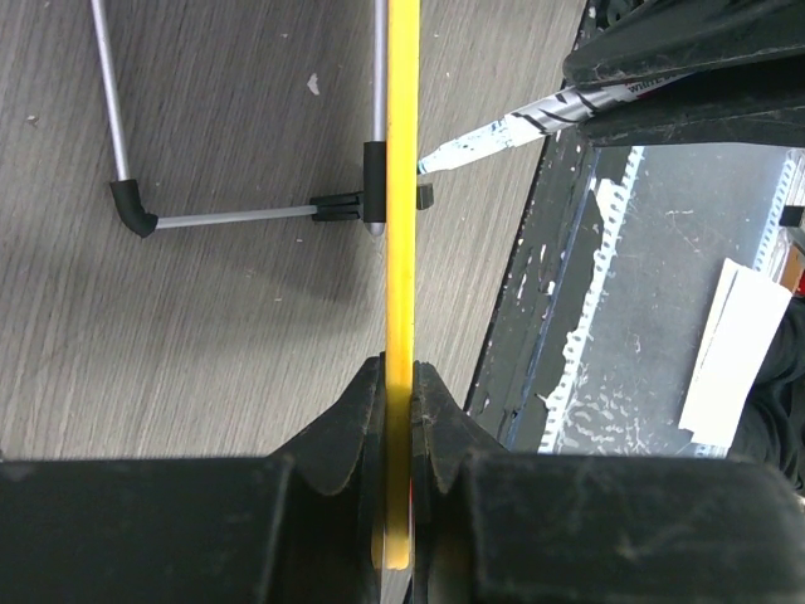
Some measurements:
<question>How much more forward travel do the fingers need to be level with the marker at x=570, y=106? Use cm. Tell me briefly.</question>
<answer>5.8cm from the fingertips.</answer>
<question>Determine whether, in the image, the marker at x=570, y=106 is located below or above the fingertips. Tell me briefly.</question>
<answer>The marker at x=570, y=106 appears above the fingertips in the image.</answer>
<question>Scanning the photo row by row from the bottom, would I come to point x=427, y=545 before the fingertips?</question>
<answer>Yes.</answer>
